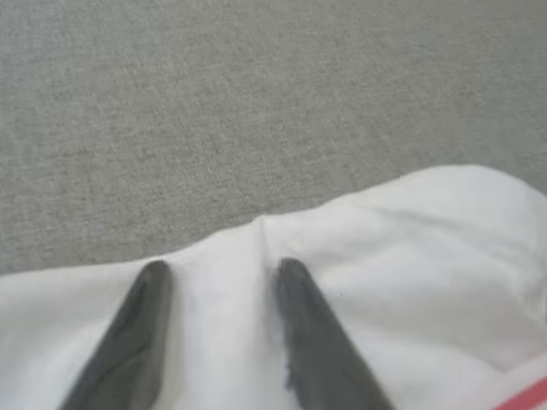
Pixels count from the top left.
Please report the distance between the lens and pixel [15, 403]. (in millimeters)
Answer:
81 mm
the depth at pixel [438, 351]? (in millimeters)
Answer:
101 mm
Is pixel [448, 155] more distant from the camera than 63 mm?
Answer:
yes
